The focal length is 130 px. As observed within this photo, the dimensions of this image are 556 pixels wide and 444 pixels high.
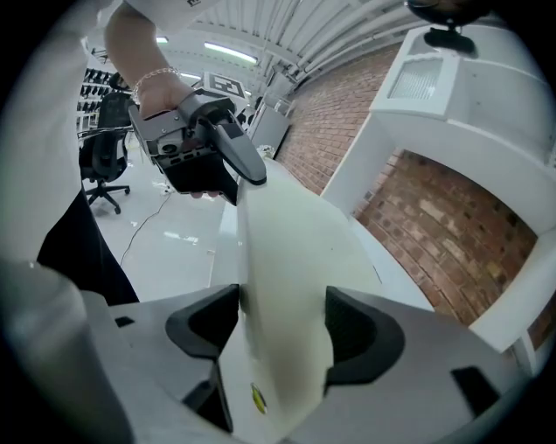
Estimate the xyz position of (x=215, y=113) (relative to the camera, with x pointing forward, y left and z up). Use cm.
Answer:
(11.9, 7.3, 12.5)

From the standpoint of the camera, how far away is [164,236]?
1.113 metres

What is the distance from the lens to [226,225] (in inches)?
11.82

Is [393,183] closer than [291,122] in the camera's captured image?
Yes

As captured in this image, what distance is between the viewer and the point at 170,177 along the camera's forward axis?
0.147m

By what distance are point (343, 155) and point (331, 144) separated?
22.5 cm

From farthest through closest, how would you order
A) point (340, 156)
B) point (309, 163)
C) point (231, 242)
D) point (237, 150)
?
point (309, 163)
point (340, 156)
point (231, 242)
point (237, 150)

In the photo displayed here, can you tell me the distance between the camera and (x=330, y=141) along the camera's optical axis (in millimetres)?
1018

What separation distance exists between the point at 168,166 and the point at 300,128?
6.765 feet

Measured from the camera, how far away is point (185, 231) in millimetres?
1275

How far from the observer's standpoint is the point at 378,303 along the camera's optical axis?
0.167 feet

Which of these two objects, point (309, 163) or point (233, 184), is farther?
point (309, 163)

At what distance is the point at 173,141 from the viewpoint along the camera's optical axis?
0.377 ft

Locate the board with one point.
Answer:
(287, 261)

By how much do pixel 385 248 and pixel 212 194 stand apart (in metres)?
0.674

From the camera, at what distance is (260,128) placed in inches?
76.69

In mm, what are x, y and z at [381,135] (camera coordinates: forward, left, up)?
(408, -432, 364)

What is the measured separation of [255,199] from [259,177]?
0.027m
